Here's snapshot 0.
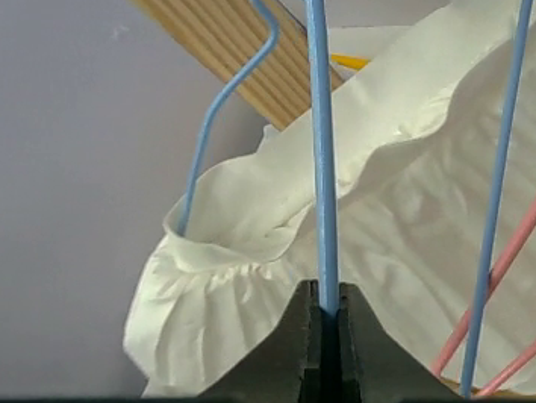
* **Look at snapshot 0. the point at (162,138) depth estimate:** 917 mm
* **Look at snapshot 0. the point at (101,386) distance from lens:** 919 mm
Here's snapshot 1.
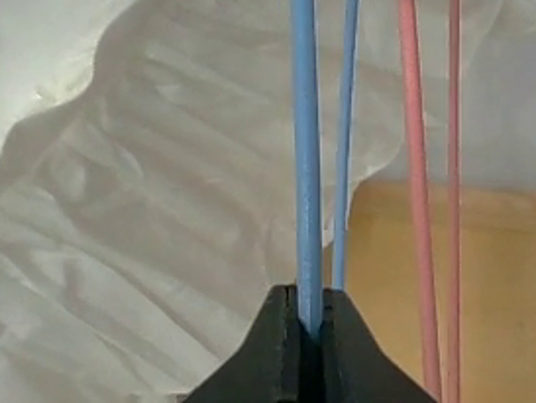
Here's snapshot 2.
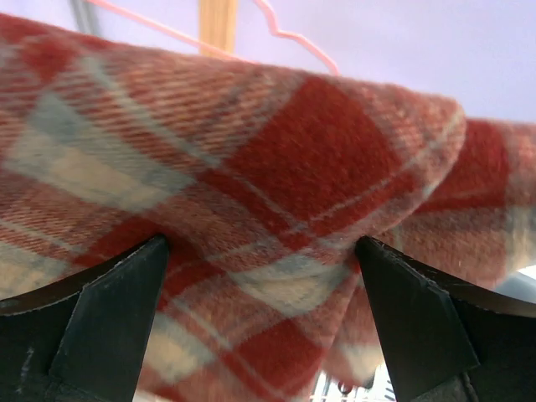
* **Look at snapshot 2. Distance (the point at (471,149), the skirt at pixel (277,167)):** 77 mm
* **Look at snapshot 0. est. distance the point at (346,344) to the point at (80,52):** 790 mm
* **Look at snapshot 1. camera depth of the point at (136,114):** 324 mm
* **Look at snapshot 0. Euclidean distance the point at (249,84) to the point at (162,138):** 620 mm
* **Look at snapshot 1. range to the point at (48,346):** 297 mm
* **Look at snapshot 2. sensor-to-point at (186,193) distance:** 124 mm
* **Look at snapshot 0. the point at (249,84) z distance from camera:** 315 mm
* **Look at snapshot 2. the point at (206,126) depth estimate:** 110 mm
